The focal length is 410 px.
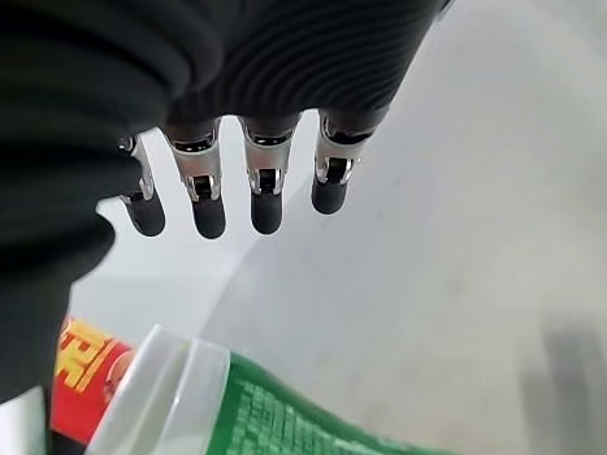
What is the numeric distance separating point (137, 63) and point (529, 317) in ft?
0.66

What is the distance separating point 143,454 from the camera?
0.10 metres

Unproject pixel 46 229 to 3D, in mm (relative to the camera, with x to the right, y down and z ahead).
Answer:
(-35, 0, 53)

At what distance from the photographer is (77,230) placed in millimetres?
57

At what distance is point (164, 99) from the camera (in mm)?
66

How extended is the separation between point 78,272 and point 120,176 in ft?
0.05

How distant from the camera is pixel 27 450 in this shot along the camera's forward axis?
62 mm

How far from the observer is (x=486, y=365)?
0.652 feet

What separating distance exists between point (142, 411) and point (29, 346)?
0.06 meters

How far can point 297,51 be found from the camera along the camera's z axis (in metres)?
0.08

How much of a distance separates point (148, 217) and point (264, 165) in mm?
63

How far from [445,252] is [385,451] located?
0.647 feet

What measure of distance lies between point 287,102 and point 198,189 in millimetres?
84

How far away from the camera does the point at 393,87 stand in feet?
0.33

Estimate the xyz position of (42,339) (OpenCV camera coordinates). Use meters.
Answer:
(-0.039, 0.017, 0.055)

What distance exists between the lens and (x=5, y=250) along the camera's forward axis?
0.05m

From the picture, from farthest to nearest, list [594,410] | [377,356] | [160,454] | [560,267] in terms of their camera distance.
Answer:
[377,356] → [560,267] → [594,410] → [160,454]

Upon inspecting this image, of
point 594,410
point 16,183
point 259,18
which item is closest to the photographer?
point 16,183

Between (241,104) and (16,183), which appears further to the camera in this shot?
(241,104)

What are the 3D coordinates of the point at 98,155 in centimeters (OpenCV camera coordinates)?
(-3.0, -1.1, 5.8)

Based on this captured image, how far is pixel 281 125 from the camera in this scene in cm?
12.7

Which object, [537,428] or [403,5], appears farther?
[537,428]
